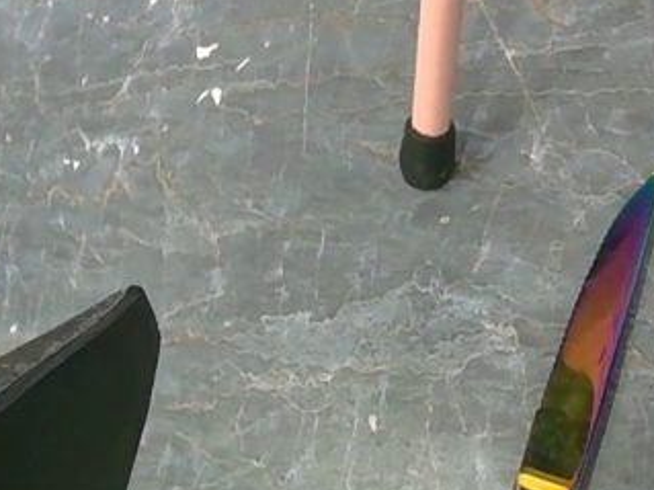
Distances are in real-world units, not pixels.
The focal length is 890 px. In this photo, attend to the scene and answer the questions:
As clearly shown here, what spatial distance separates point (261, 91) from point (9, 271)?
135 mm

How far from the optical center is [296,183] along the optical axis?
13.64 inches

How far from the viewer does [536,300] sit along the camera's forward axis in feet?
0.951

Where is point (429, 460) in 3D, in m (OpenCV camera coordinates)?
(0.034, 0.069, 0.288)

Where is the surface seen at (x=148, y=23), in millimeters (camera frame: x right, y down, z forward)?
(-80, -102, 411)

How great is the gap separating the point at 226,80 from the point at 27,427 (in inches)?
11.38

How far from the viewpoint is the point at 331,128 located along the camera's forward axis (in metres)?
0.349

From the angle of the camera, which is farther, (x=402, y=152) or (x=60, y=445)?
(x=402, y=152)

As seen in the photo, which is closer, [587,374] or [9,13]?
[587,374]

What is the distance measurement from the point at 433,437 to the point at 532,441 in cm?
3.4

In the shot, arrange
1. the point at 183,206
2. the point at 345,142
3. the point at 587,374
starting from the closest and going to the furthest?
the point at 587,374, the point at 345,142, the point at 183,206

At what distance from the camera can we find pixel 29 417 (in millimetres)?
106

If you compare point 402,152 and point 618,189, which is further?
point 402,152

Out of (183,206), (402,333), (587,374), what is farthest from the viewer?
(183,206)

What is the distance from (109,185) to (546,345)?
20.2 centimetres

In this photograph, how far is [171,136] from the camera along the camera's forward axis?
1.254 feet

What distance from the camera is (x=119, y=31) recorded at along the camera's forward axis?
1.370ft

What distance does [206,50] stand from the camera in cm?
39.1

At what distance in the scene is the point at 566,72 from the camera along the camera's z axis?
312 millimetres

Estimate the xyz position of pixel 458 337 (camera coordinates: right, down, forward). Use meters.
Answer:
(0.045, 0.031, 0.297)

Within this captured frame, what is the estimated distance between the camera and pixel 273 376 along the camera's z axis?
0.323 m

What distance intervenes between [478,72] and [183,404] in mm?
165

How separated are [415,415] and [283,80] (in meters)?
0.151
